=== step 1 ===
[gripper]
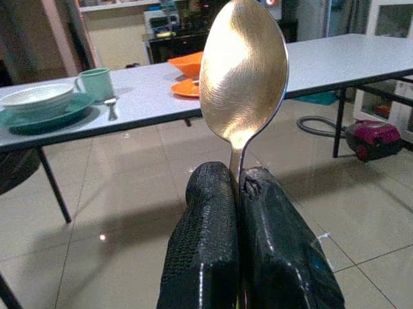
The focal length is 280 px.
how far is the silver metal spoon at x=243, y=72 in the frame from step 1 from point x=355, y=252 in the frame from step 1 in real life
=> 1.127 meters
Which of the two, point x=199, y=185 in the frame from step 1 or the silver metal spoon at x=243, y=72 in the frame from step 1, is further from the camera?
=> The silver metal spoon at x=243, y=72 in the frame from step 1
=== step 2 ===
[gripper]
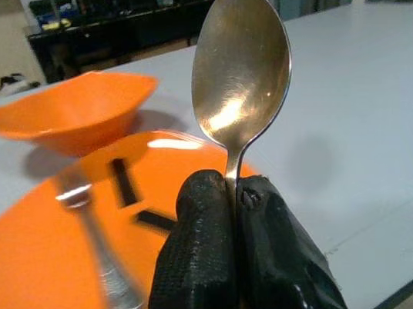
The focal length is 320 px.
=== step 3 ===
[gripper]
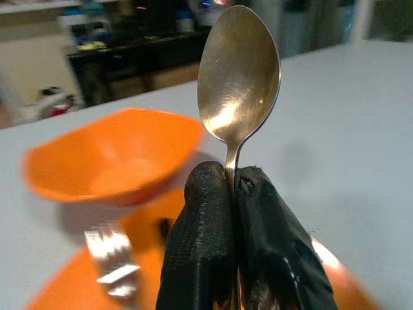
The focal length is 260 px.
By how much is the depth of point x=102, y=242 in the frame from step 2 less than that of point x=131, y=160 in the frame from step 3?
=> 0.124 meters
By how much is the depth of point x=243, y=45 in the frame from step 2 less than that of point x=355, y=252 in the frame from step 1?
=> 0.902 meters
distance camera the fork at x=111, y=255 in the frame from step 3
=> 0.210 meters
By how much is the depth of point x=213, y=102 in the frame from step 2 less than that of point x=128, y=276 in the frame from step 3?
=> 0.070 meters
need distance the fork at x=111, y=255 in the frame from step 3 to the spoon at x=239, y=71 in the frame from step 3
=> 0.174 meters
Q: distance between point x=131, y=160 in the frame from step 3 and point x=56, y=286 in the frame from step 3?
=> 0.176 meters
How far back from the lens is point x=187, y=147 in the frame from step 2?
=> 0.305 meters
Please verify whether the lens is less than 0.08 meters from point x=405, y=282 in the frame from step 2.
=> No
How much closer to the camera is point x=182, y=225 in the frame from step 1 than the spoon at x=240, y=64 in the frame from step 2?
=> 0.056 meters
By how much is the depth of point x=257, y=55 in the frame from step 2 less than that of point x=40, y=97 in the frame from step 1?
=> 0.544 meters
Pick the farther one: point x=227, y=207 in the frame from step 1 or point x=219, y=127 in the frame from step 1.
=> Point x=219, y=127 in the frame from step 1
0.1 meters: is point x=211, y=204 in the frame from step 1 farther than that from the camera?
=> No
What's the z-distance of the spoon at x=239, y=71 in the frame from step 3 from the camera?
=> 0.119 meters
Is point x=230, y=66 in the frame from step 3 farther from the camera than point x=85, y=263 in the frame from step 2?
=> No
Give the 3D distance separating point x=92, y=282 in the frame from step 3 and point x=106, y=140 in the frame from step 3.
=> 0.195 meters
